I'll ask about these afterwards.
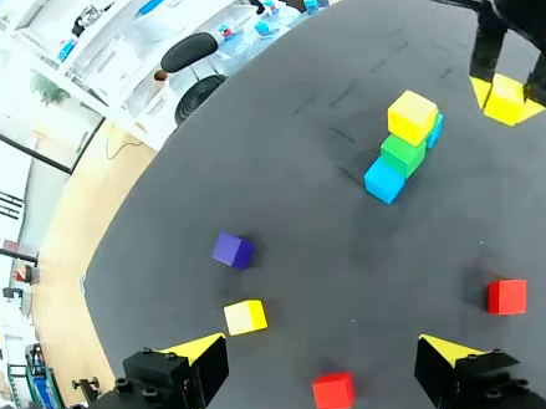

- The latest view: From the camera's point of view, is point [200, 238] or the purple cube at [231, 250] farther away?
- Point [200, 238]
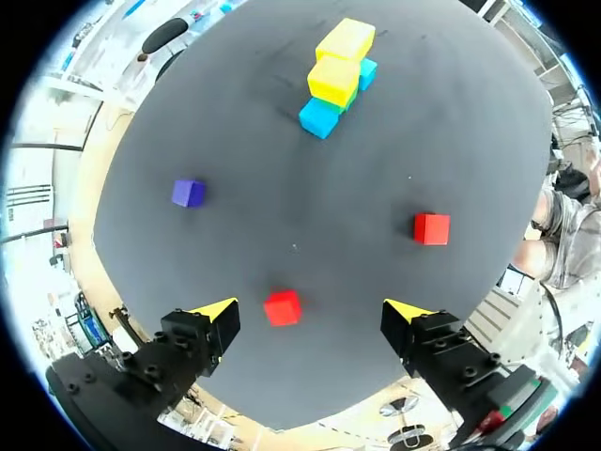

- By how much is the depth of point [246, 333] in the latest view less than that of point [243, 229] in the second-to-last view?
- 66 mm
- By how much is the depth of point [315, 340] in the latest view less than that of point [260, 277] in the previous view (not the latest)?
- 47 mm
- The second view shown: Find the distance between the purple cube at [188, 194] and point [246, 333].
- 201 mm
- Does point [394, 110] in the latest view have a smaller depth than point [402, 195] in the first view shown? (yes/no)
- Yes
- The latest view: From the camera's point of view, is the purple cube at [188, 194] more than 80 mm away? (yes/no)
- Yes
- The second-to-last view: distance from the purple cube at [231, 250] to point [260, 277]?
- 44 mm
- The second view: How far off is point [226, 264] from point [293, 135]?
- 175 mm
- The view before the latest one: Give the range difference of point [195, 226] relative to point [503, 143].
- 132 mm
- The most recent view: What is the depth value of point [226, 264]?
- 232 mm
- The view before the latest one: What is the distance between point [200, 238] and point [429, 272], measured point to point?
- 272 mm
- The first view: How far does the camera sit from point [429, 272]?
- 206 mm
